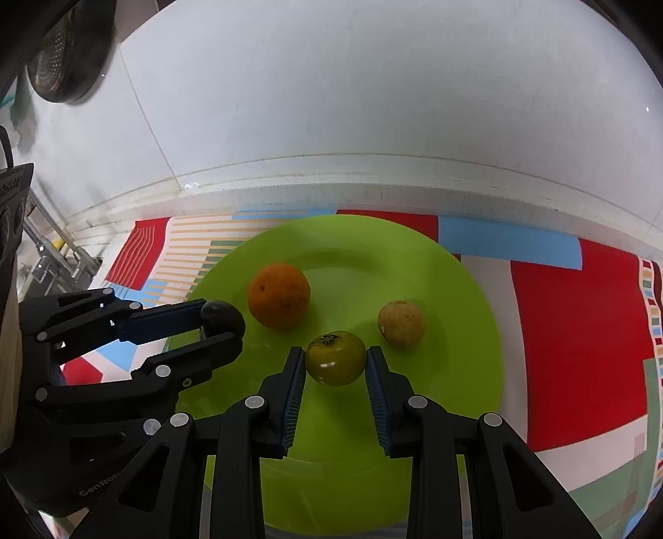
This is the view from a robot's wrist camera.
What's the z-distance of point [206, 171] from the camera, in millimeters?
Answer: approximately 223 millimeters
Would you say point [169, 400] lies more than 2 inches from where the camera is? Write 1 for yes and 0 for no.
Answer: 1
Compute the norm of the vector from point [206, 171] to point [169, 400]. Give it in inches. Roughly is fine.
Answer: approximately 9 inches
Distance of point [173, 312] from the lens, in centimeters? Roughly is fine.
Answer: approximately 12 centimeters
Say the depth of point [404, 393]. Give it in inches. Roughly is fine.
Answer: approximately 3 inches
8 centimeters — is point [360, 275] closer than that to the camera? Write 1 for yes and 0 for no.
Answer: 0
